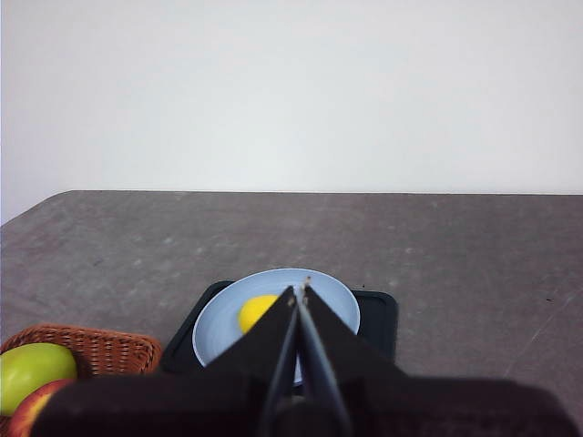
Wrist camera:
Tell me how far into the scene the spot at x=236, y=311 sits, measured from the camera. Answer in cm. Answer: Roughly 53.0 cm.
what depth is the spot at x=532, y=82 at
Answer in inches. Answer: Roughly 25.9 in.
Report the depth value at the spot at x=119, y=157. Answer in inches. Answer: Roughly 37.1 in.
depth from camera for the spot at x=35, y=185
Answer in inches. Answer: Roughly 41.2 in.
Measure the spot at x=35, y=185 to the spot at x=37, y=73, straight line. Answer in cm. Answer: Roughly 29.7 cm.
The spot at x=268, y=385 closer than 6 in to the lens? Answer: Yep.
